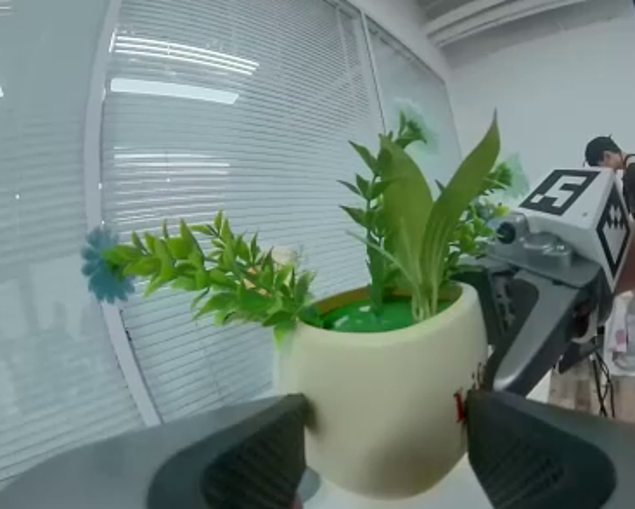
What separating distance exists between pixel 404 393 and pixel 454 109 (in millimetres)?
2516

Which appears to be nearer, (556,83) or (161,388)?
(161,388)

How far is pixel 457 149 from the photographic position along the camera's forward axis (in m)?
1.846

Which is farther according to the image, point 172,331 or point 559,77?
point 559,77

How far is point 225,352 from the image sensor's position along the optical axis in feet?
2.145

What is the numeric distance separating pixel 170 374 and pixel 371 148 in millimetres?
1067

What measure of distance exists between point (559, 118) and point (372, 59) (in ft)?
4.806

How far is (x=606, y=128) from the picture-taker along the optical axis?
1.041m

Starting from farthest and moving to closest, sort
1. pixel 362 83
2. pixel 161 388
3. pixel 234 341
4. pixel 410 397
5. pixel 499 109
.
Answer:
pixel 499 109 → pixel 362 83 → pixel 234 341 → pixel 161 388 → pixel 410 397

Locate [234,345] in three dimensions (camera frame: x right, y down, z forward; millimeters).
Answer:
(-223, 231, 669)

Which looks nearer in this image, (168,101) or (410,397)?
(410,397)

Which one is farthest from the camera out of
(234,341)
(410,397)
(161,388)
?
(234,341)

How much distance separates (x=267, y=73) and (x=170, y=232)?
57.6 centimetres

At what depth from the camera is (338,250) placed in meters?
0.908

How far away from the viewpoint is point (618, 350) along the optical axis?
80.9 cm

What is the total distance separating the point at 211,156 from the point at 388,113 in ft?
3.073

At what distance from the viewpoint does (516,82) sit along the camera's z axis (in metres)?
1.481

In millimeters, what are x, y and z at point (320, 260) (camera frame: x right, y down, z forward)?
(10, 19, 858)

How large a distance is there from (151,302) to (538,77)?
2608 millimetres

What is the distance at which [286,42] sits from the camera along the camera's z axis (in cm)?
82.7

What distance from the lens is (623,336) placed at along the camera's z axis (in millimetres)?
791

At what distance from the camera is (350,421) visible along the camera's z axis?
0.077m

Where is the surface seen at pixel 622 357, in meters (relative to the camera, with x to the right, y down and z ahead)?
(1.772, 0.607, 0.814)
